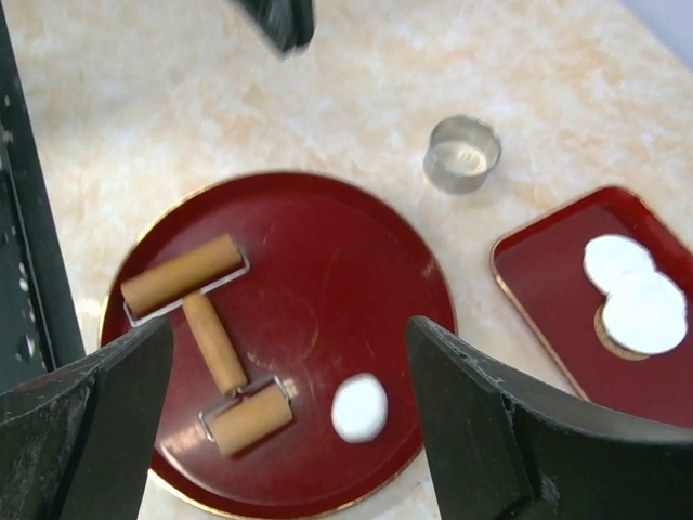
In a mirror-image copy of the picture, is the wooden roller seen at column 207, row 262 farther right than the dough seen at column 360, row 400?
yes
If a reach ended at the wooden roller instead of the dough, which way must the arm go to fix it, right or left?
right
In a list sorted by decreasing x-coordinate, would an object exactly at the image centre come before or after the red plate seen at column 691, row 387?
after
